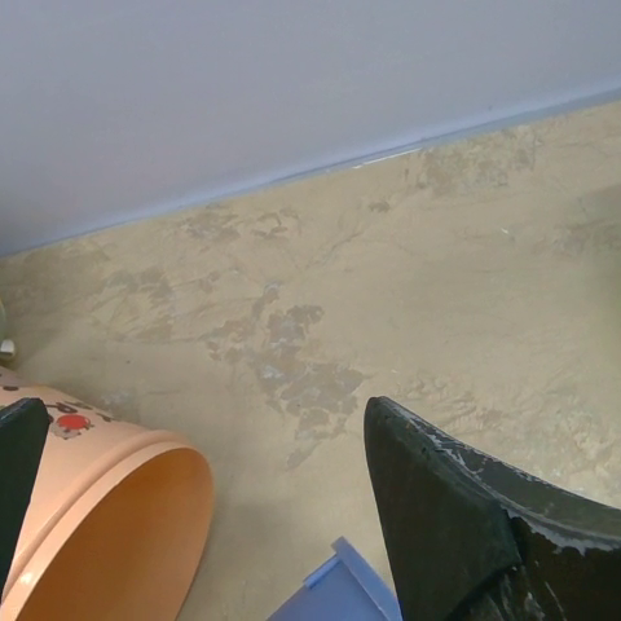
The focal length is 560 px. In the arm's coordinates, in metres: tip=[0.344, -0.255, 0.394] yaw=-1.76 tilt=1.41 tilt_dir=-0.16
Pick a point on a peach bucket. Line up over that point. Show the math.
Peach bucket: pixel (119, 514)
Going straight down, the gripper lands at: (298, 582)
Offset right in the image ≈ -0.148 m
Offset up in the image ≈ 0.051 m
Image right, in the arm's axes = (cos(yaw), sin(yaw)) = (cos(-1.76), sin(-1.76)) = (-0.188, -0.982)
Image up, in the arm's axes = (-sin(yaw), cos(yaw)) = (0.982, -0.188)
Move = offset right × image right + offset up × image up = -0.148 × (-0.188, -0.982) + 0.051 × (0.982, -0.188) = (0.078, 0.136) m
New position = tip + move = (0.344, -0.255) + (0.078, 0.136) = (0.422, -0.119) m
Distance to move = √(0.078² + 0.136²) = 0.157 m
Lined up before moving (within 0.02 m)? 0.157 ≥ 0.02, so no
